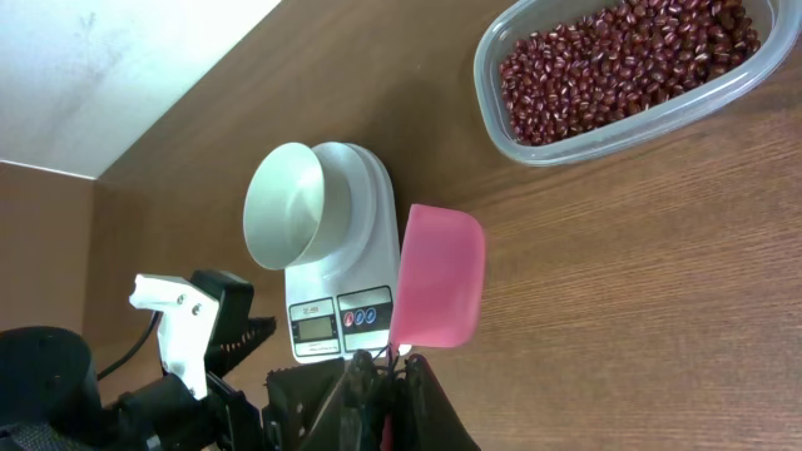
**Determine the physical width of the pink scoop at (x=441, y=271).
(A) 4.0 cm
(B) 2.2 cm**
(B)

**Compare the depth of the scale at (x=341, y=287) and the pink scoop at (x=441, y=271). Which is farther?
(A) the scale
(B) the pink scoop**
(A)

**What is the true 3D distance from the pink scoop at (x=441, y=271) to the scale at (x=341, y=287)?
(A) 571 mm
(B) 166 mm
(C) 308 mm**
(C)

